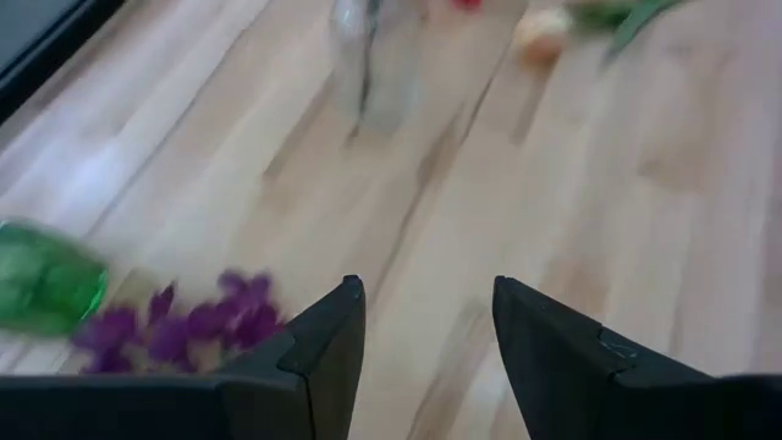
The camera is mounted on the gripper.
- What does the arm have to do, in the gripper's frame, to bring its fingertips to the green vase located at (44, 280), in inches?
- 8.7 in to the left, 2.3 in down, 4.4 in forward
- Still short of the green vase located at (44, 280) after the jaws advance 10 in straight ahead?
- Nope
